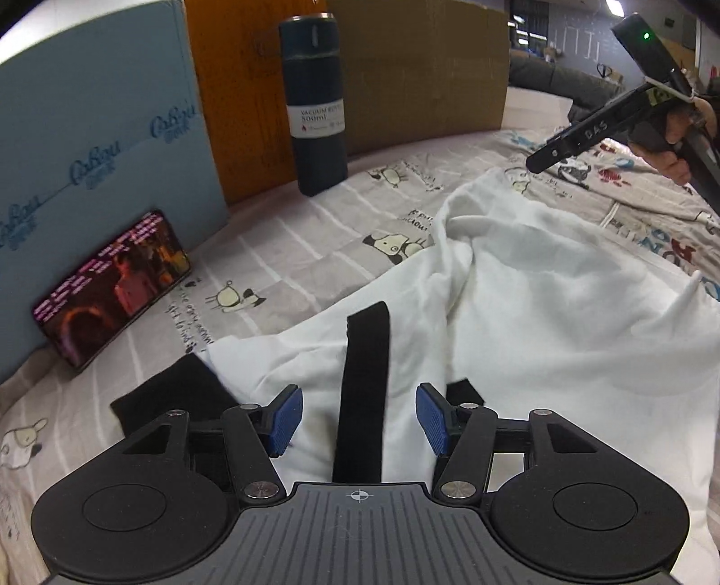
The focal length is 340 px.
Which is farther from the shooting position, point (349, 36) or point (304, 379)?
point (349, 36)

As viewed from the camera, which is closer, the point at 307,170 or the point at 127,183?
the point at 127,183

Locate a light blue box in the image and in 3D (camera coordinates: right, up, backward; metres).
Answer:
[99, 148], at (-0.226, 0.139, -0.197)

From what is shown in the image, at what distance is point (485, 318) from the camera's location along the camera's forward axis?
0.738 feet

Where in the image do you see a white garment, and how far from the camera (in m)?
(531,306), 0.233 m

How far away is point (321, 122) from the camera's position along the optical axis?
33.1 cm

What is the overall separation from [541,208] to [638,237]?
143 mm

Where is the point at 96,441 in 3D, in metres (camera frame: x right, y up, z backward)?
(-0.186, -0.092, -0.167)

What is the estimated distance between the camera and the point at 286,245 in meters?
0.319

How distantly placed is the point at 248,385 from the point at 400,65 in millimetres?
504

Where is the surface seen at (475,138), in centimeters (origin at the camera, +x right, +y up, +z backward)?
(21.2, 32.0, -54.2)

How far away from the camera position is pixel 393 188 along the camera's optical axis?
386mm

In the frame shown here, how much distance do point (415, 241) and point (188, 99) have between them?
0.265 m

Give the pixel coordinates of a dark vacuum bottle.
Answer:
(315, 103)

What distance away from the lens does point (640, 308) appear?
8.81 inches

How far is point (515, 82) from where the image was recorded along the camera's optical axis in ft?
4.745

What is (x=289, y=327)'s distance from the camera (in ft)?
0.759

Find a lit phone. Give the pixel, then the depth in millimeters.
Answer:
(112, 288), 243 millimeters

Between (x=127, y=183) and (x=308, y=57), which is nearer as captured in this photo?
(x=127, y=183)

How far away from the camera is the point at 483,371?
0.640 ft

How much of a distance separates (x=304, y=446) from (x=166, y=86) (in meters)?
0.327

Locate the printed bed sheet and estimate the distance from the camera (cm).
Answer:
(292, 252), 31.0 cm
